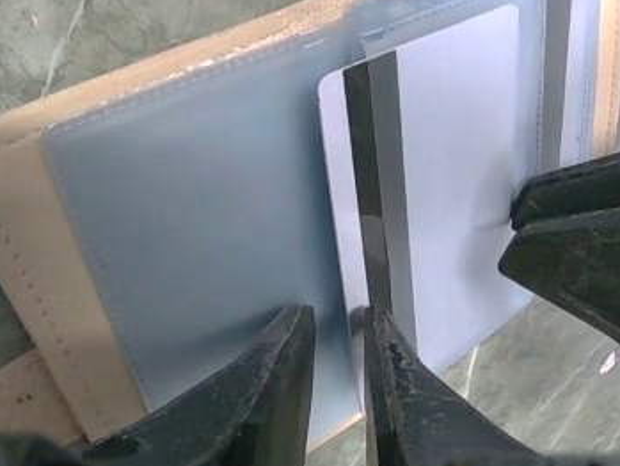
Prompt: Seen from the camera, which is farther off, pixel [558, 64] or pixel [173, 200]?
Response: pixel [558, 64]

Prompt: Find the distance between pixel [599, 160] and the camera. Use centimetres.
Response: 16.2

Prompt: which is nearer, pixel [141, 104] or pixel [457, 120]
Response: pixel [141, 104]

Prompt: what depth is pixel [297, 121] at
Use centimetres.
Response: 13.2

